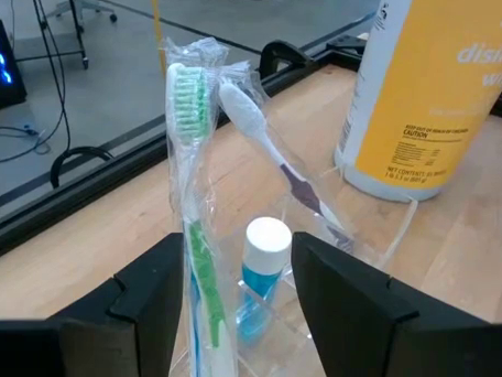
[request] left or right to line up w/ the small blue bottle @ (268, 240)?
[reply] Right.
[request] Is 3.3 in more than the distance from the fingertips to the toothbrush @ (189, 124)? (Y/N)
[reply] Y.
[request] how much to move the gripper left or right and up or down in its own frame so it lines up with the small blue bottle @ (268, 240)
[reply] Right by 2.1 cm, down by 3.1 cm.
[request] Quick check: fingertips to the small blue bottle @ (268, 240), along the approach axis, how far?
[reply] Roughly 5.7 cm.
